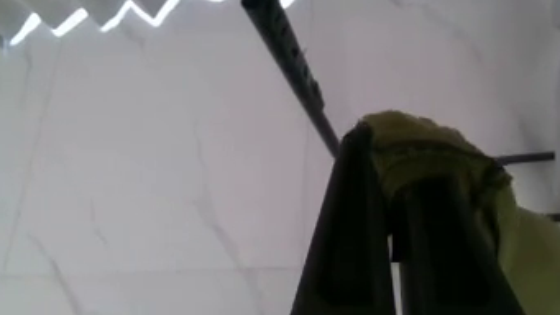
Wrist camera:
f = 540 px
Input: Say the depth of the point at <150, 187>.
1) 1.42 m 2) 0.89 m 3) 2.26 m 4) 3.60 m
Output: 1) 1.42 m
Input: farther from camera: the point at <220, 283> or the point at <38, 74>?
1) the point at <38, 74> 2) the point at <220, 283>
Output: 1) the point at <38, 74>
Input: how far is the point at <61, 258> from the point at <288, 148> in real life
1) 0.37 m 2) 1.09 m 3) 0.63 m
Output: 3) 0.63 m
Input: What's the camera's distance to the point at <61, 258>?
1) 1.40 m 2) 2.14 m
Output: 1) 1.40 m
